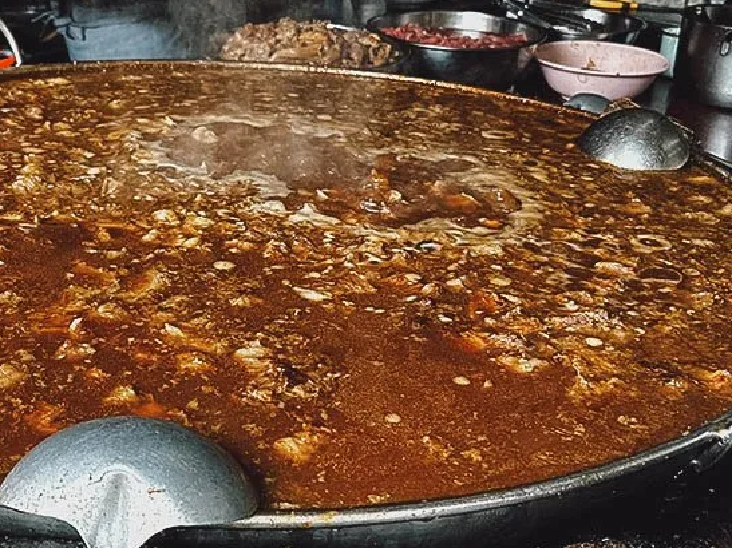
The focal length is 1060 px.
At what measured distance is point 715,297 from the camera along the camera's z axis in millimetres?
1650

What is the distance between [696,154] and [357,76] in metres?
0.87

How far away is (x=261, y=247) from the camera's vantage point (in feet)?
5.43

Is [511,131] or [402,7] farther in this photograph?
[402,7]

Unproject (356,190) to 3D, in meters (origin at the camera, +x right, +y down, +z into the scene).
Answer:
(-0.02, -0.15, 1.93)

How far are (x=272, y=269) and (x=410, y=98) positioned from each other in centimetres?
107

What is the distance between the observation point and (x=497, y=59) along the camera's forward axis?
322cm

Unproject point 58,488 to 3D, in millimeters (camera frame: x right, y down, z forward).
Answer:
(-280, 195, 943)

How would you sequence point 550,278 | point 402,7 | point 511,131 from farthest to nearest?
point 402,7
point 511,131
point 550,278

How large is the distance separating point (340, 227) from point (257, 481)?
2.36ft

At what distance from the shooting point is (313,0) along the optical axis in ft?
17.1

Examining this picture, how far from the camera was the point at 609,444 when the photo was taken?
1.27 metres

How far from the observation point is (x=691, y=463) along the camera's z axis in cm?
115

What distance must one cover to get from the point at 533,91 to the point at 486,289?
2418mm

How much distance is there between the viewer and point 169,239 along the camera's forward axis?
1645mm

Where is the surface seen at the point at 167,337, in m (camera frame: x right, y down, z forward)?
(-0.26, 0.08, 1.37)

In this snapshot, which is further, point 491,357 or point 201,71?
point 201,71

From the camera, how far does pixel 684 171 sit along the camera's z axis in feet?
7.12

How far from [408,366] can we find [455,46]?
6.95 feet

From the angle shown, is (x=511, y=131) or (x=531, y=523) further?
(x=511, y=131)

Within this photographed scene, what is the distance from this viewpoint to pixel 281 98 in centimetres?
246

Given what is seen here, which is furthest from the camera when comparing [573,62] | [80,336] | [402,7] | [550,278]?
[402,7]

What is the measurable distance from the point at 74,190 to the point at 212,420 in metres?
0.74
